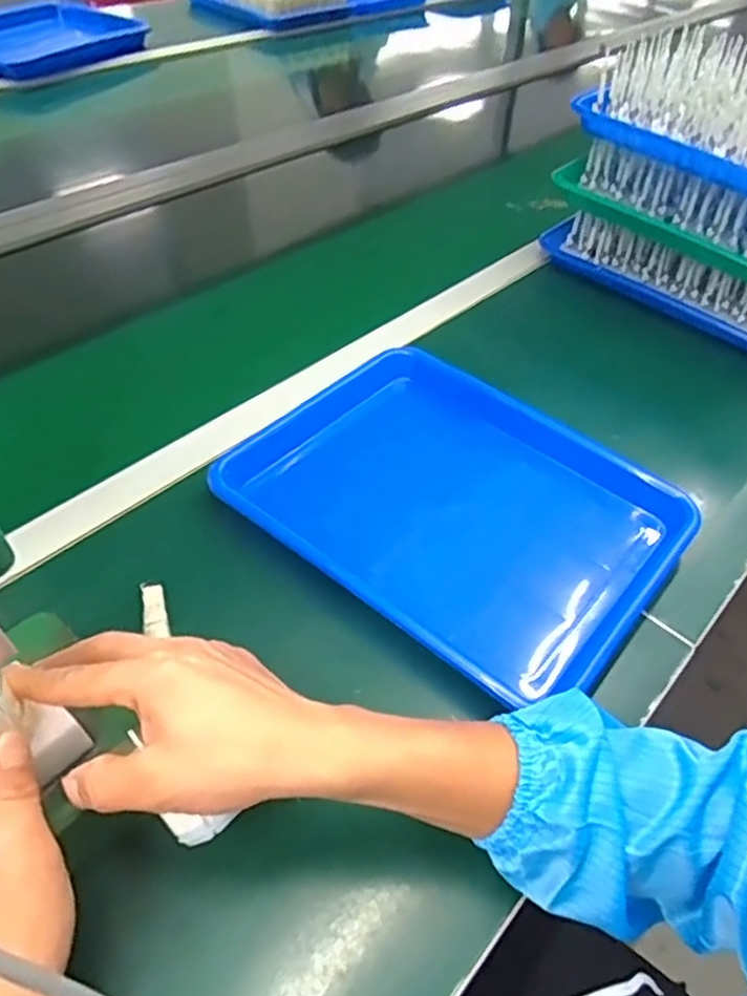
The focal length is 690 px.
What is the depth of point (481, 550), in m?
0.53
